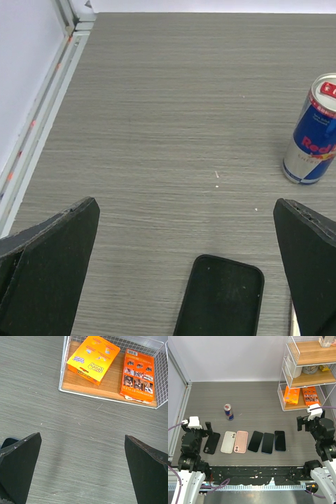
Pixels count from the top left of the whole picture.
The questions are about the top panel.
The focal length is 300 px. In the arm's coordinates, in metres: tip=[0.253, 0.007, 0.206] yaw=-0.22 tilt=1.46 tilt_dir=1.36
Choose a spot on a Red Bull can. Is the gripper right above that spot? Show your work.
Red Bull can: at (324, 129)
Where the gripper would land: (198, 290)
Gap right in the image ≈ 0.123 m
Gap up in the image ≈ 0.123 m
Image right, in the arm's axes = (cos(yaw), sin(yaw)) = (cos(-0.22), sin(-0.22)) = (0.976, -0.218)
Image up, in the arm's axes = (-sin(yaw), cos(yaw)) = (0.218, 0.976)
Move = gap right · image right + gap up · image up = 0.123 · (0.976, -0.218) + 0.123 · (0.218, 0.976) = (0.147, 0.093) m
Target = tip + move = (0.253, 0.007) + (0.147, 0.093) = (0.400, 0.100) m
Length of the move = √(0.147² + 0.093²) = 0.174 m
Lined up (within 0.02 m)? 0.174 ≥ 0.02, so no
